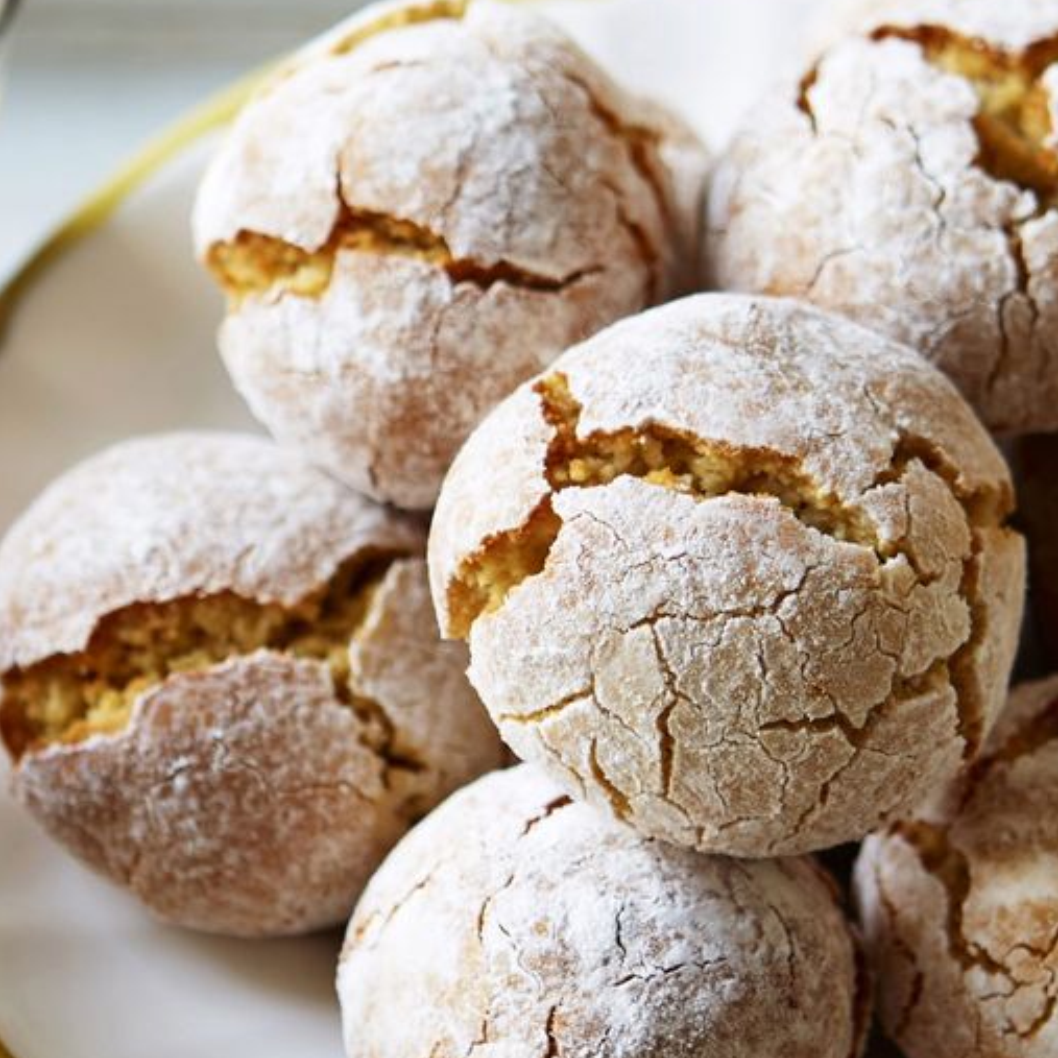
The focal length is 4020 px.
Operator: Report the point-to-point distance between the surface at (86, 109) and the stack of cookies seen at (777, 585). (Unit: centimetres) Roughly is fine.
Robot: About 16 cm.
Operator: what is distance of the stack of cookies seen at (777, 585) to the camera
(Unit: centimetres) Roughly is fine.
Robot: About 35 cm.
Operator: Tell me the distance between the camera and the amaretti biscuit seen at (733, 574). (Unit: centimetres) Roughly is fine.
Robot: About 35 cm.
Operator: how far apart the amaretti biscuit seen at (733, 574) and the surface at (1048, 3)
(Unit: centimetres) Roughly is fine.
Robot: About 8 cm.
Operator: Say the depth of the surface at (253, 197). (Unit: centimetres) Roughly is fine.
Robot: About 38 cm.
